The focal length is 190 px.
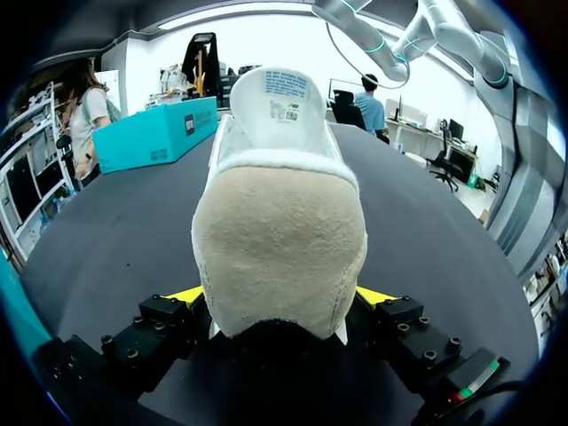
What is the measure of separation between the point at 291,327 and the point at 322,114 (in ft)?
0.389

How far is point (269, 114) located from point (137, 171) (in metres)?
0.413

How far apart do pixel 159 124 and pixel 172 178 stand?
145 mm

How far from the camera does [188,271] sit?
14.9cm

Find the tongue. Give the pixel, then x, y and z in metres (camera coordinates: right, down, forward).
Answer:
(284, 106), at (0.001, -0.077, 0.114)

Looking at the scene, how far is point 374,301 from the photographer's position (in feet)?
0.248

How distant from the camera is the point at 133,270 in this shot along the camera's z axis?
14.0 cm

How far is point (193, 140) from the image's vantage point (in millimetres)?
448

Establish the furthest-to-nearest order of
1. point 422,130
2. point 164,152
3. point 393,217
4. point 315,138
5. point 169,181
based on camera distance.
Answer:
point 422,130 → point 164,152 → point 169,181 → point 393,217 → point 315,138

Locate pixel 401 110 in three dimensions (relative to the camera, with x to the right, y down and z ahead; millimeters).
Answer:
(2127, -1917, 2449)

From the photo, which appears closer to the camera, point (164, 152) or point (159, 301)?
point (159, 301)

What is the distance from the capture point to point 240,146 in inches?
4.85

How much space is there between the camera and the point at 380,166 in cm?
37.9

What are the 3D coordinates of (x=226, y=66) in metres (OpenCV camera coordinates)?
(-0.824, -2.237, 2.006)

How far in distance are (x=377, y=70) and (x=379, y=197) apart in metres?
3.433

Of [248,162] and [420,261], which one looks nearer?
[248,162]

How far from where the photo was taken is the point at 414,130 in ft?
7.694

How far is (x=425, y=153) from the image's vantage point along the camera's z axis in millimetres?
2954
